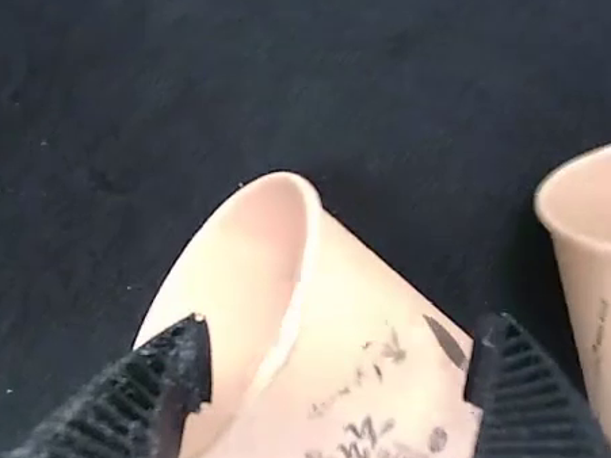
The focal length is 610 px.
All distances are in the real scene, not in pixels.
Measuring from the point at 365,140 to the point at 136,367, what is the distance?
0.323 feet

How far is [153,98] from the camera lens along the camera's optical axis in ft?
0.531

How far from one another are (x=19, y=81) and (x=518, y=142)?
0.143 m

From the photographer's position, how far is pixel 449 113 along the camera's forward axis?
0.611ft

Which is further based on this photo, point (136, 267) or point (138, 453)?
point (136, 267)

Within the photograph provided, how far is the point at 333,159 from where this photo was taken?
0.179 metres

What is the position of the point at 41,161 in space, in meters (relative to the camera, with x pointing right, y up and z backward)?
(-0.069, 0.018, -0.157)

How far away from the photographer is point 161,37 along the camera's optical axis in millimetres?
160

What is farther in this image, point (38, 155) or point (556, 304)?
point (556, 304)

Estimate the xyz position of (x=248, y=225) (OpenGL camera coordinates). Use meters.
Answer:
(-0.015, 0.001, -0.166)

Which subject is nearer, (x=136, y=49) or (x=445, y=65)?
(x=136, y=49)

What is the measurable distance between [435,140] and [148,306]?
0.097 meters

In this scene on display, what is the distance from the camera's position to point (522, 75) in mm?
190

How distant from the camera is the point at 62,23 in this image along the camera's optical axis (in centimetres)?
15.2

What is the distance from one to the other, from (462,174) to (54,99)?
0.389 feet

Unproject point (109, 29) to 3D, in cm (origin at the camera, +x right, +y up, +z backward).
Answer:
(-5.0, 5.1, -15.6)

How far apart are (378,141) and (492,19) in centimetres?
4.7

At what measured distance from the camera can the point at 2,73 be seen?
5.93 inches

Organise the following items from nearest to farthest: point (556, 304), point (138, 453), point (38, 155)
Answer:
1. point (138, 453)
2. point (38, 155)
3. point (556, 304)

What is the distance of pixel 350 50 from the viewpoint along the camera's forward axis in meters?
0.174

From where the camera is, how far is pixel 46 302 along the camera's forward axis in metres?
0.165

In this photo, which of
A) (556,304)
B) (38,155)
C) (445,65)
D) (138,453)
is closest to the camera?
(138,453)

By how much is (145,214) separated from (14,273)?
3.9 centimetres
